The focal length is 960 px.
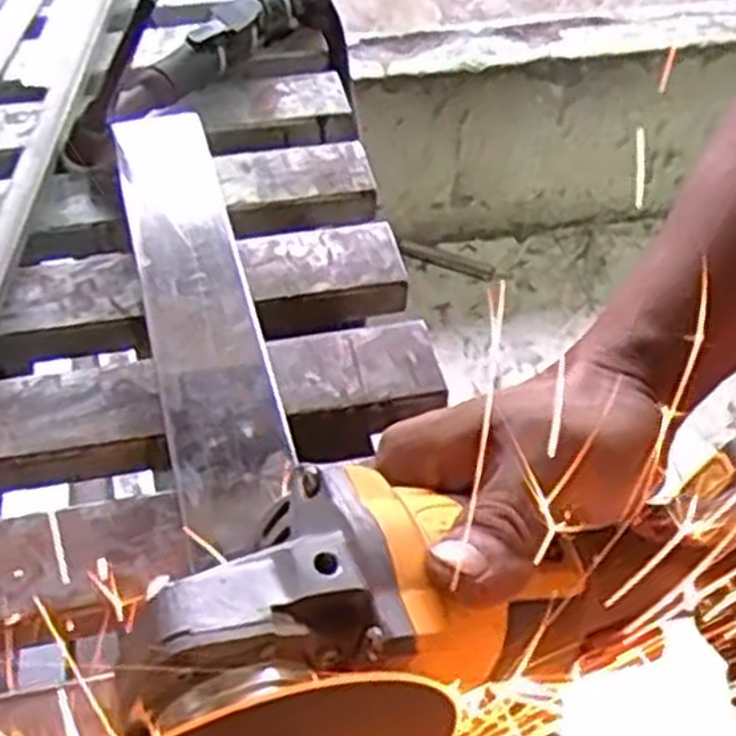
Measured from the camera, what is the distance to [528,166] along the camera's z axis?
168.2cm

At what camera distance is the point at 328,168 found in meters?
0.558

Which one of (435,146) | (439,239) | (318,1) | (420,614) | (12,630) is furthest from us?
(439,239)

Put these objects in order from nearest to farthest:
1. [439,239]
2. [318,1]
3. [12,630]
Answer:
[12,630], [318,1], [439,239]

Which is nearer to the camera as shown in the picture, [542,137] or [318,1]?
[318,1]

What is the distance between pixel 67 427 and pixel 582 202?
148.3 centimetres

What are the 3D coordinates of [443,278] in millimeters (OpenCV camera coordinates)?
(138, -166, 1765)

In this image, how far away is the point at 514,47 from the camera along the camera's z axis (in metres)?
1.539

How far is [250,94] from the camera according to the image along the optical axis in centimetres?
60.3

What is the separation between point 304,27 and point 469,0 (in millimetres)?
1328

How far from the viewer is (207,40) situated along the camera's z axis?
1.921 feet

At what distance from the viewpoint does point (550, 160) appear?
1677 mm

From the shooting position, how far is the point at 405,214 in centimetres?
172.9

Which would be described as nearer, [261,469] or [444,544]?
[444,544]

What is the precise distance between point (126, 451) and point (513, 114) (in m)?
1.292

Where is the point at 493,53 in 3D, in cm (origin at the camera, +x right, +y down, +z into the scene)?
(20.2, -50.5, 152.0)

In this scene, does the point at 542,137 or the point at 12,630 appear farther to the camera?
the point at 542,137

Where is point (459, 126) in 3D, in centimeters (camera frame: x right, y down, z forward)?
(15.3, -40.5, 159.3)

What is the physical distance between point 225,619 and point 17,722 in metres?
0.148

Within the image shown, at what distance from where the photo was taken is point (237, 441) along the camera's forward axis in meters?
0.400

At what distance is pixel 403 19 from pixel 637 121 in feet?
1.537

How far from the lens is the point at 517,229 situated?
1.782 m

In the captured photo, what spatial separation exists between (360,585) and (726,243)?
189 millimetres
